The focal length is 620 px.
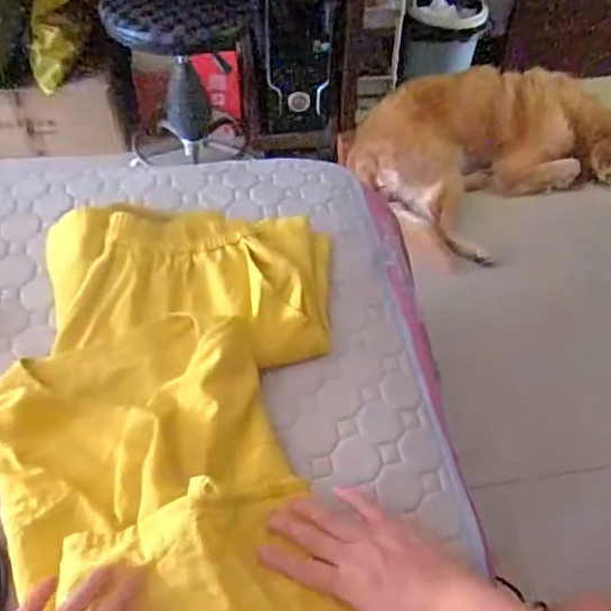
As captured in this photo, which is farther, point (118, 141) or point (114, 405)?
point (118, 141)

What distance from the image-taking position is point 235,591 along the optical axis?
0.474 m

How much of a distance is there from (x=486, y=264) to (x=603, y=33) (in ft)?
2.852

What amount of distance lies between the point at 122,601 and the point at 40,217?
1.698 ft

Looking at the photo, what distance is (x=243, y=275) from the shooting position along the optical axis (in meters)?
0.708

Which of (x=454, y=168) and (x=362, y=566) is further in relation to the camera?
(x=454, y=168)

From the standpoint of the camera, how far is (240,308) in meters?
0.687

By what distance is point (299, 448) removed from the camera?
0.626 meters

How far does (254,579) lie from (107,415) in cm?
24.2

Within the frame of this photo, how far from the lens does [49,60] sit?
1.635m

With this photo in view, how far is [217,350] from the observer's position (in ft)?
2.020

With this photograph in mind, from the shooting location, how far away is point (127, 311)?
0.687 m

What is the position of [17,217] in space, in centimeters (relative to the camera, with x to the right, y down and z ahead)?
(-36.0, -10.9, 81.1)

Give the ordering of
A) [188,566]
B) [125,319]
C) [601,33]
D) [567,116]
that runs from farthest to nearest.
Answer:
1. [601,33]
2. [567,116]
3. [125,319]
4. [188,566]

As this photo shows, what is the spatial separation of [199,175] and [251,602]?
0.583 meters

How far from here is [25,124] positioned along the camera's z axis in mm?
1701

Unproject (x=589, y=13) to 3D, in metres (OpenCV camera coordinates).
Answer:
(0.872, -0.896, 1.893)

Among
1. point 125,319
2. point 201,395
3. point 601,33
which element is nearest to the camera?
point 201,395

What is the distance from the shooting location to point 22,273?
75.7 centimetres

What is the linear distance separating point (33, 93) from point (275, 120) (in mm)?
619

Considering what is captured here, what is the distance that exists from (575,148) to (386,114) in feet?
1.861

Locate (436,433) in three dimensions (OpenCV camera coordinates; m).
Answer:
(0.140, 0.136, 0.648)

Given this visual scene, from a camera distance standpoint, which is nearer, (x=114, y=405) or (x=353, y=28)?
(x=114, y=405)
